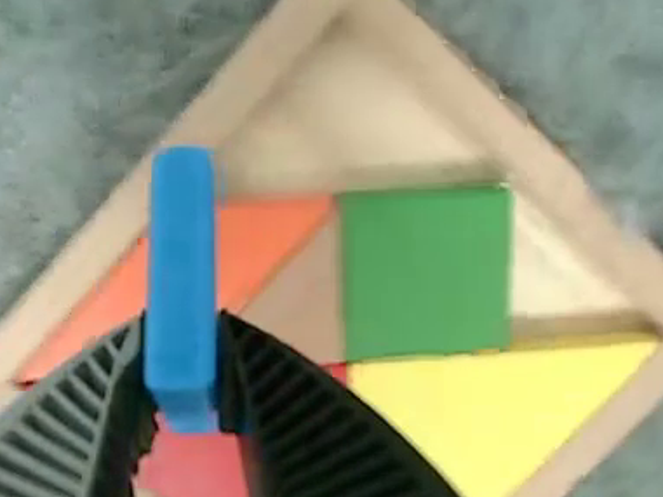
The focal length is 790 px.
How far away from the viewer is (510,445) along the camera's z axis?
180 millimetres

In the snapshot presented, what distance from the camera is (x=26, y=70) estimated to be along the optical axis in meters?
0.15

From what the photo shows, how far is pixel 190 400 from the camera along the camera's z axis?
109 mm

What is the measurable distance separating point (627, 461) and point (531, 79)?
0.09m

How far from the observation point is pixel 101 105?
0.15 meters

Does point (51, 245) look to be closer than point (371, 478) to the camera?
No

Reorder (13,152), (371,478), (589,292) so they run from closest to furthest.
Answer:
(371,478) → (13,152) → (589,292)

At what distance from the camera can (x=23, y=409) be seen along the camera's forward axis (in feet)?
0.32

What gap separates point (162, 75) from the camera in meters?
0.16

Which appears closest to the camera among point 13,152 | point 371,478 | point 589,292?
point 371,478

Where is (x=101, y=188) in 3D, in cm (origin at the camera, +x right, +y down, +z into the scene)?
(-4.7, -1.2, 15.8)

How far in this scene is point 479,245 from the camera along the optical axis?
0.551ft

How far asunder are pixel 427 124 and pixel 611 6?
0.148 ft

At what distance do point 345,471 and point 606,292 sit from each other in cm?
10.7

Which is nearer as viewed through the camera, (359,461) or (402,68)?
(359,461)

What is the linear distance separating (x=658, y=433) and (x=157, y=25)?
0.475 feet

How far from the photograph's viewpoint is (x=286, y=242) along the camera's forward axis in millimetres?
160

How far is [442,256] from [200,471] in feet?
0.22

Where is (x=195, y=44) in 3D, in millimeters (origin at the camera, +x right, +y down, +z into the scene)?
(-27, -41, 156)

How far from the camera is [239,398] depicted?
109 millimetres

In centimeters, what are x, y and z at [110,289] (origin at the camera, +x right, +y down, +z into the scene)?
(-4.4, 0.8, 15.5)

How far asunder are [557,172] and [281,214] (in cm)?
5.8

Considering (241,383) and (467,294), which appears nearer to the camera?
(241,383)
